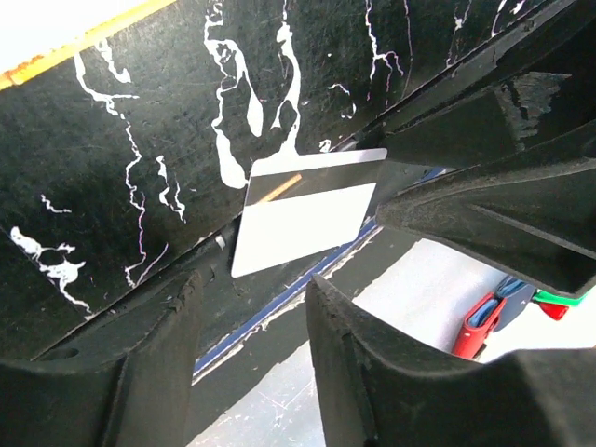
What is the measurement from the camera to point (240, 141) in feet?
0.45

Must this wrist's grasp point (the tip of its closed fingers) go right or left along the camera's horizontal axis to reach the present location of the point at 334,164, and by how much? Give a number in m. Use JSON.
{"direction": "right", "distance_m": 0.033}

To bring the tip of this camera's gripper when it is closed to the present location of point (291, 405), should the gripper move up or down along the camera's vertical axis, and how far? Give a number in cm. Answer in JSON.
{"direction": "down", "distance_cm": 11.3}

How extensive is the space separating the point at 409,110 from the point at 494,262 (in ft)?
0.27

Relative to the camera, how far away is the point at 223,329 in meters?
0.19

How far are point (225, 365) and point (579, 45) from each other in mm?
201

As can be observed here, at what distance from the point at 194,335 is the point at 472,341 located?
0.52m

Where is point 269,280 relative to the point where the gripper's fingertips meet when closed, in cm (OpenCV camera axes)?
(0.3, 0.9, 4.7)

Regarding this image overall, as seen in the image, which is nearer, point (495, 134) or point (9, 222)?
point (9, 222)

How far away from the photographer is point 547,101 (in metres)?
0.17

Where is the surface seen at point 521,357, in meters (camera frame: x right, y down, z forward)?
(0.019, 0.012, 0.037)

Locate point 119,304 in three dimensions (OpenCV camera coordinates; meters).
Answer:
(-0.063, 0.029, 0.137)

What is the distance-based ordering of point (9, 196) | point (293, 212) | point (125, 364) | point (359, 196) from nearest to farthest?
1. point (125, 364)
2. point (9, 196)
3. point (293, 212)
4. point (359, 196)

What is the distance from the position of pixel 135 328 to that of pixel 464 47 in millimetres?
203

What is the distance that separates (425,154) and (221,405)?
0.561ft

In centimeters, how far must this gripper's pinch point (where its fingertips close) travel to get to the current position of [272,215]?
3.2

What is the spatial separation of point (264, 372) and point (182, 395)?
12.6cm

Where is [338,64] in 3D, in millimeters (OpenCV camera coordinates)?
(15, -59, 153)

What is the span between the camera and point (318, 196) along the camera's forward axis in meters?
0.19

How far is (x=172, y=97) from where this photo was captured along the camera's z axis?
0.11 metres

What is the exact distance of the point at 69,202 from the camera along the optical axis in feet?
0.35

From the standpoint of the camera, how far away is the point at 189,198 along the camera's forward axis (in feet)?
0.44

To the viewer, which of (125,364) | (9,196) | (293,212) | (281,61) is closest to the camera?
(125,364)

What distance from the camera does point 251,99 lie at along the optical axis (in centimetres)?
13.2

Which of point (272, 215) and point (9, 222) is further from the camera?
point (272, 215)

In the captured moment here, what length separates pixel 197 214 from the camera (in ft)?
0.46
